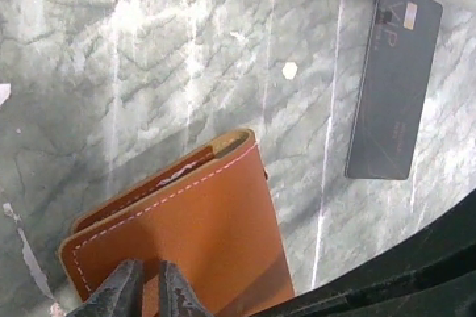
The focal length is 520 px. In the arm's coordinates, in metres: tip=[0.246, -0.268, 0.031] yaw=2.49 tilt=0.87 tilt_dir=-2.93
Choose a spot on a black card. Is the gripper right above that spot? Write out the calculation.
Black card: at (405, 24)
Going straight down, the gripper lands at: (127, 253)
Offset right in the picture ≈ 0.148 m
Offset up in the picture ≈ 0.079 m
Picture right, in the arm's axes = (cos(yaw), sin(yaw)) = (cos(2.49), sin(2.49)) = (-0.795, 0.606)
Picture up, in the arm's axes = (-sin(yaw), cos(yaw)) = (-0.606, -0.795)
Move = offset right * picture right + offset up * picture up = 0.148 * (-0.795, 0.606) + 0.079 * (-0.606, -0.795) = (-0.166, 0.027) m
New position = tip + move = (0.246, -0.268) + (-0.166, 0.027) = (0.080, -0.241) m
Distance to move = sqrt((-0.166)^2 + 0.027^2) = 0.168 m
Lined up (within 0.02 m)? 0.168 >= 0.02, so no
